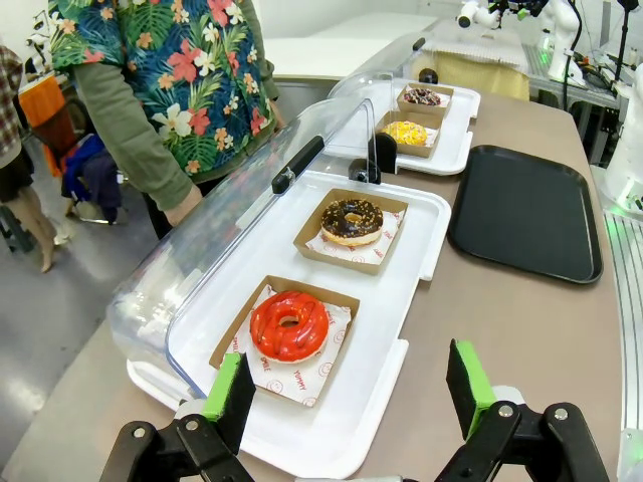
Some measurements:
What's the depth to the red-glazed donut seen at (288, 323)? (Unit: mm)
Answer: 432mm
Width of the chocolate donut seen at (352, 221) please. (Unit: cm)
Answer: 9.1cm
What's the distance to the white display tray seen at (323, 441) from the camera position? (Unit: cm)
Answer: 34.3cm
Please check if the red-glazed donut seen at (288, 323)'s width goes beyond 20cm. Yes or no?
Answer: no
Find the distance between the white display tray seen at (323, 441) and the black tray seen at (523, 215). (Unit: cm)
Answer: 48.5cm
